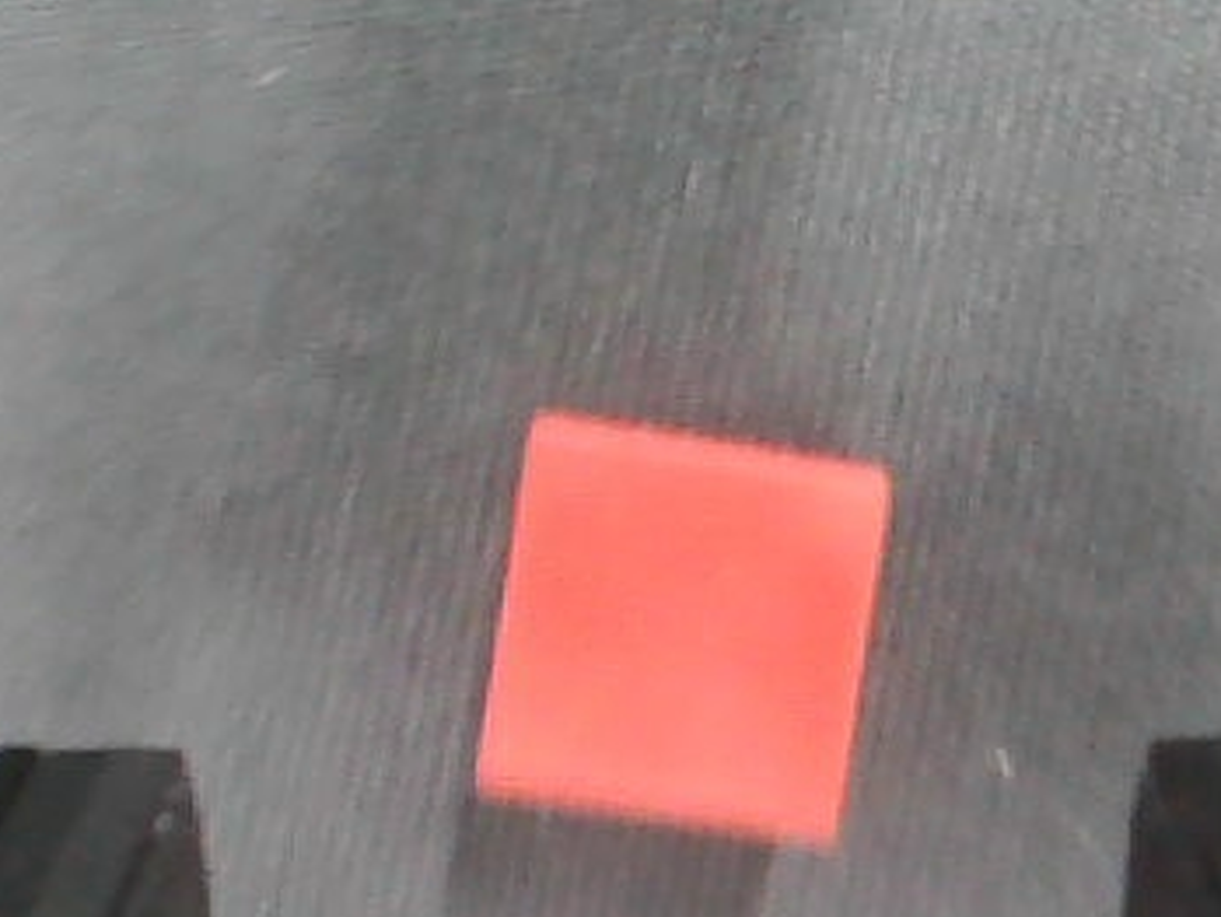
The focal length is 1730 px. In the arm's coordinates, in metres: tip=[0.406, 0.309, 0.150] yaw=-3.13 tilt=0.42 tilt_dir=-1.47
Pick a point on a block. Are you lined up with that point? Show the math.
Block: at (683, 624)
Going straight down, the gripper lands at: (657, 724)
Gap right in the image ~ 0.002 m
Gap up in the image ~ 0.009 m
Image right, in the arm's axes = (cos(yaw), sin(yaw)) = (cos(-3.13), sin(-3.13)) = (-1.000, -0.012)
Image up, in the arm's axes = (-sin(yaw), cos(yaw)) = (0.012, -1.000)
Move = gap right * image right + gap up * image up = 0.002 * (-1.000, -0.012) + 0.009 * (0.012, -1.000) = (-0.002, -0.009) m
Goal = tip + move = (0.406, 0.309) + (-0.002, -0.009) = (0.404, 0.300) m
Distance to move = sqrt((-0.002)**2 + (-0.009)**2) = 0.009 m
Lined up (within 0.02 m)? 0.009 < 0.02, so yes
